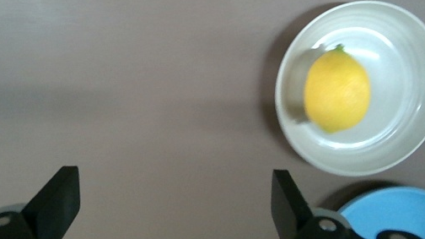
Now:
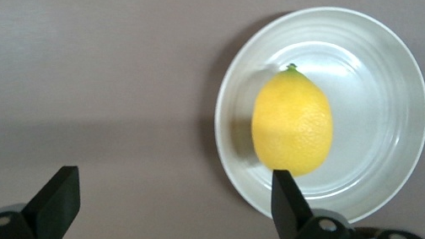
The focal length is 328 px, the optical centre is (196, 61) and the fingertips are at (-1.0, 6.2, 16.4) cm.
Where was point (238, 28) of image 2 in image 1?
[296, 14]
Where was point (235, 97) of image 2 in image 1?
[290, 68]
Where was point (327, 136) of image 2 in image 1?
[366, 101]
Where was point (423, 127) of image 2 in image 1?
out of view
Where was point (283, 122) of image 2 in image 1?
[333, 88]
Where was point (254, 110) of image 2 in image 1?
[307, 78]
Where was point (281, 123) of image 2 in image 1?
[331, 89]
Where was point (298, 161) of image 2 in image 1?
[342, 118]
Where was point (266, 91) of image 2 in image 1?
[318, 65]
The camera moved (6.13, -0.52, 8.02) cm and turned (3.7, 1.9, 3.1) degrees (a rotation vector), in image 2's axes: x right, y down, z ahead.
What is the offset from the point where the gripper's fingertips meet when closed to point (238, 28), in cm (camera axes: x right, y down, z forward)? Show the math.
Match in image 1: (296, 14)
Lens distortion: small
With the camera's turn undone = (296, 14) rotated by (-3.7, -1.9, -3.1) degrees = (281, 31)
Shift in x = 281 - 238 = 43 px
Pixels from centre = 281 - 196 = 85 px
Depth = (focal length * move right - pixels from centre * move ahead) / shift = (328 * 6.13 - 85 * 8.02) / 43 = (2010.64 - 681.7) / 43 = 1328.94 / 43 = 30.9 cm
Right of the camera = (x - centre x) * depth / focal length = (238 - 196) * 30.9 / 328 = 4.0 cm
Down from the camera = (y - centre y) * depth / focal length = (28 - 61) * 30.9 / 328 = -3.1 cm
From the fingertips = (right, down, depth) - fingertips = (4.0, -3.1, 30.9) - (-1.0, 6.2, 16.4) = (5.0, -9.3, 14.5) cm
Is that point where the fingertips would close? no
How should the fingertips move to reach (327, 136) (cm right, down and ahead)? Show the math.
Match in image 1: (366, 101)
Lens distortion: small
With the camera's turn undone = (366, 101) rotated by (-3.7, -1.9, -3.1) degrees = (356, 113)
Shift in x = 356 - 327 = 29 px
Pixels from centre = 356 - 196 = 160 px
Depth = (focal length * move right - pixels from centre * move ahead) / shift = (328 * 6.13 - 160 * 8.02) / 29 = (2010.64 - 1283.2) / 29 = 727.44 / 29 = 25.1 cm
Right of the camera = (x - centre x) * depth / focal length = (327 - 196) * 25.1 / 328 = 10.0 cm
Down from the camera = (y - centre y) * depth / focal length = (136 - 61) * 25.1 / 328 = 5.7 cm
From the fingertips = (right, down, depth) - fingertips = (10.0, 5.7, 25.1) - (-1.0, 6.2, 16.4) = (11.0, -0.5, 8.7) cm
Is that point where the fingertips would close? no
